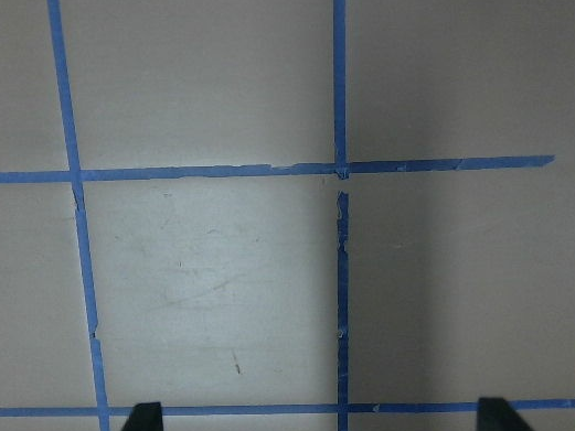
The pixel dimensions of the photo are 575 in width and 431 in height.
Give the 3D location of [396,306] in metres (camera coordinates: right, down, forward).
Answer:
(0.104, 0.087, 0.487)

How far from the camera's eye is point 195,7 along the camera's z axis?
17.16 inches

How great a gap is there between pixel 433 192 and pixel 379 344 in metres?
0.15

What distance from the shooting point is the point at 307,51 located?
442mm

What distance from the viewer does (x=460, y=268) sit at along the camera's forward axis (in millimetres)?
479

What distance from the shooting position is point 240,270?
482 mm

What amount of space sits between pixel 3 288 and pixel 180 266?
0.572 feet

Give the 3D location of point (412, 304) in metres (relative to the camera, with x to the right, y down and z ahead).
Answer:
(0.118, 0.085, 0.487)

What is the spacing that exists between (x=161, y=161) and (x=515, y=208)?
12.73 inches

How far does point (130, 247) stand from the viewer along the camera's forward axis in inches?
18.82

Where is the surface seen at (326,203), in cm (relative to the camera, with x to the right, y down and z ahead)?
(3.5, -1.1, 46.8)

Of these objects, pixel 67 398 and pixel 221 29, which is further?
pixel 67 398

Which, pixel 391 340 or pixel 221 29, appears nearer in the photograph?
pixel 221 29

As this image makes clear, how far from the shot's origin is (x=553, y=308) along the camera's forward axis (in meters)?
0.49

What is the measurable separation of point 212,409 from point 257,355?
0.08m

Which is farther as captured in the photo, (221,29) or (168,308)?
(168,308)

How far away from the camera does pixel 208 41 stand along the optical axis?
44.1cm

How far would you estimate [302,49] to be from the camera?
44.2 centimetres

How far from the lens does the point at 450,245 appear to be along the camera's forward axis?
1.559 feet

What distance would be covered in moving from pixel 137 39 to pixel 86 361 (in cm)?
31.1

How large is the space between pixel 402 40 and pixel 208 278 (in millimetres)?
274
